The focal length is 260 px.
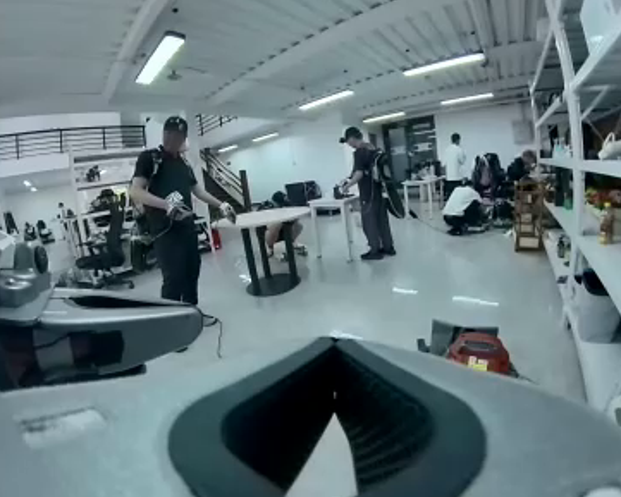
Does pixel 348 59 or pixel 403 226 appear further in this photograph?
pixel 403 226

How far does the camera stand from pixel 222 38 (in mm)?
2400

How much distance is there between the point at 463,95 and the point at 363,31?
2.91 meters

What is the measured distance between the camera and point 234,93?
3886mm

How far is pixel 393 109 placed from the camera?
4.36 metres

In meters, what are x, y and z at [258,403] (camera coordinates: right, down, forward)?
(-0.016, 0.047, 0.074)

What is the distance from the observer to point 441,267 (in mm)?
2444

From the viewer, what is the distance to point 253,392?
0.243 feet

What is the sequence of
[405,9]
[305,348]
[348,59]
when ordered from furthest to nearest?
1. [348,59]
2. [405,9]
3. [305,348]

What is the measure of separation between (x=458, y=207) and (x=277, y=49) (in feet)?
10.81

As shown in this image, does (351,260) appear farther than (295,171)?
No

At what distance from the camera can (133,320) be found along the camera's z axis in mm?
137

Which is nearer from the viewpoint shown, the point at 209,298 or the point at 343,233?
the point at 209,298

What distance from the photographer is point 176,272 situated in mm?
1858

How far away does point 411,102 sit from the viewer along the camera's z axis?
4217 mm

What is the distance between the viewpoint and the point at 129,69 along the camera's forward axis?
2538mm

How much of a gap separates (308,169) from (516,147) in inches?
163.71

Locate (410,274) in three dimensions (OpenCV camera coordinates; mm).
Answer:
(971, 270, 2451)

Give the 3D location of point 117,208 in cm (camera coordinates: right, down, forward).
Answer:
(-253.0, -44.3, 302.0)

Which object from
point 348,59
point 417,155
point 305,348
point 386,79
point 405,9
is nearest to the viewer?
point 305,348

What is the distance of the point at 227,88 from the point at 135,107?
1.58 m

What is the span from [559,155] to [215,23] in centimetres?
358.2

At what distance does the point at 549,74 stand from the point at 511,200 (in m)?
2.45
